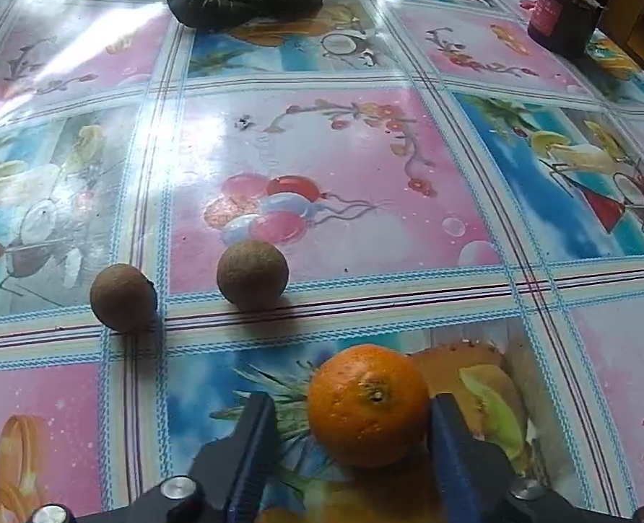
<question>Please verify whether the lens is less than 100 mm from point (254,165).</question>
<answer>No</answer>
<question>What's the distance to point (401,265) from the camera position?</question>
<answer>163 mm</answer>
<question>What depth would a depth sensor at the camera report for point (109,203)?</question>
<answer>171 mm</answer>
<question>Find the depth of point (133,453).</question>
<answer>116 mm</answer>
